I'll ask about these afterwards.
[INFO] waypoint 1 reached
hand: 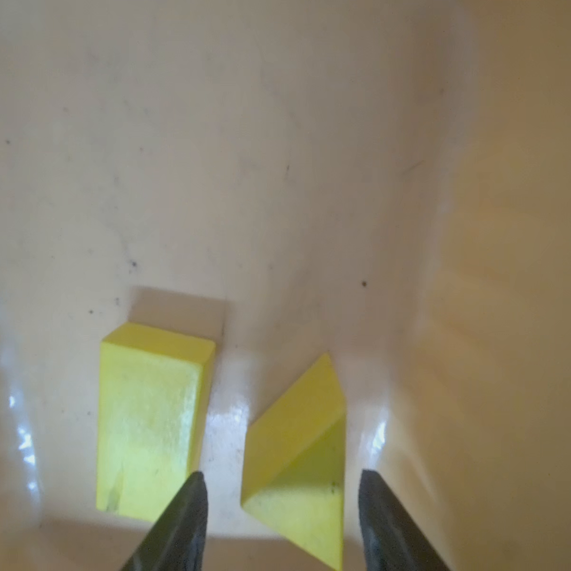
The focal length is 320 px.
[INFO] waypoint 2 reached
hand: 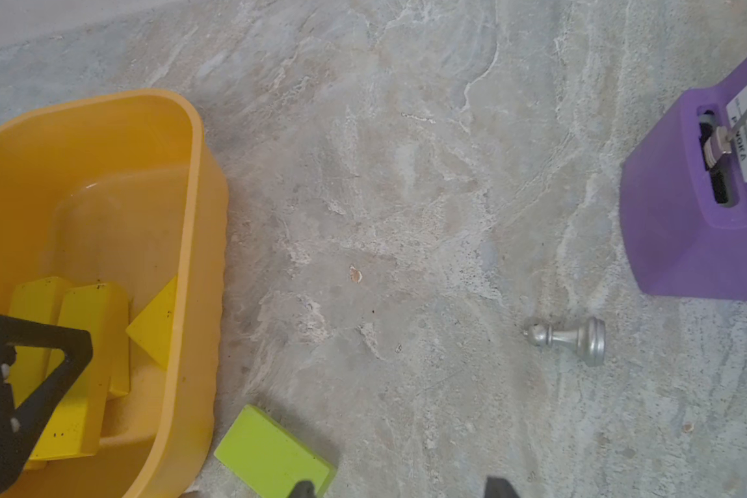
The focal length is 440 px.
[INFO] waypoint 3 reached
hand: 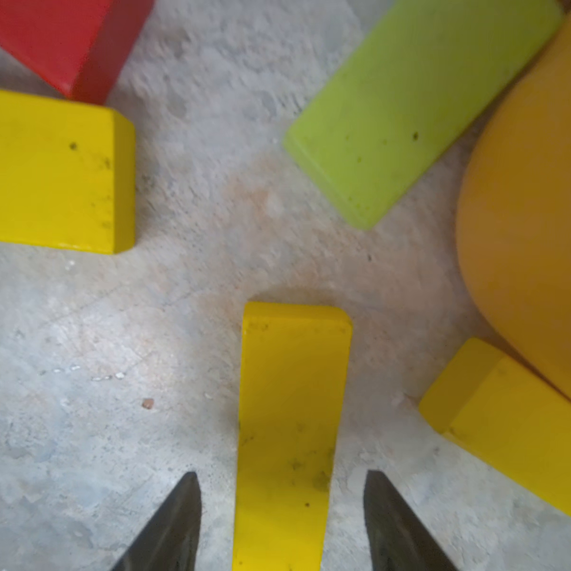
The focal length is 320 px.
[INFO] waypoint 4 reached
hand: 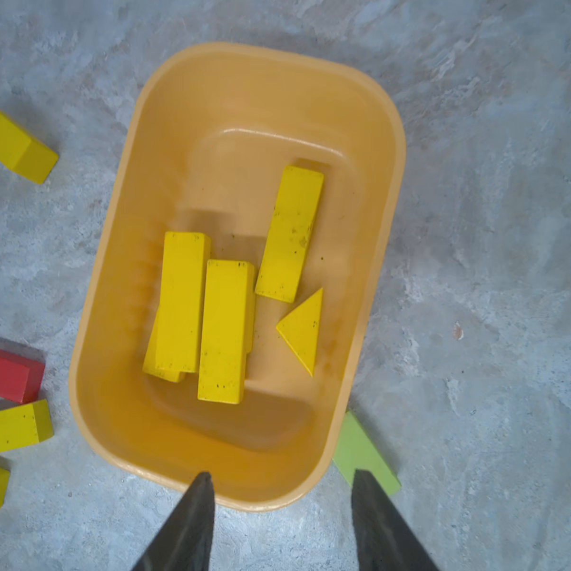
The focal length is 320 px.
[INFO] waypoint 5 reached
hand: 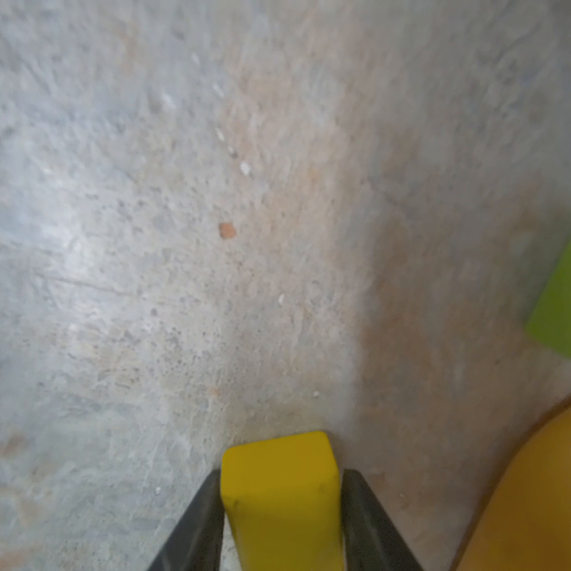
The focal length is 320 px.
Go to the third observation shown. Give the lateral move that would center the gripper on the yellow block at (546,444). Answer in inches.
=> Roughly 3.3 inches right for the yellow block at (546,444).
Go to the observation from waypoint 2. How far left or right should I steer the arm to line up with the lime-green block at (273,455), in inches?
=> Probably 2.7 inches left.
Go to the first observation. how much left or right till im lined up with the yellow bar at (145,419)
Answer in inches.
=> 1.6 inches left to line up with the yellow bar at (145,419).
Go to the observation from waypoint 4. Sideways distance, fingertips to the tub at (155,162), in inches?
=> Roughly 3.5 inches left for the tub at (155,162).
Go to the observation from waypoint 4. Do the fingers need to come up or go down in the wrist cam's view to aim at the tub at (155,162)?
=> In the picture, up.
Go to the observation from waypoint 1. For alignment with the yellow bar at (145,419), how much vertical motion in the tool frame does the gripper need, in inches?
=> You need 0.6 inches up.
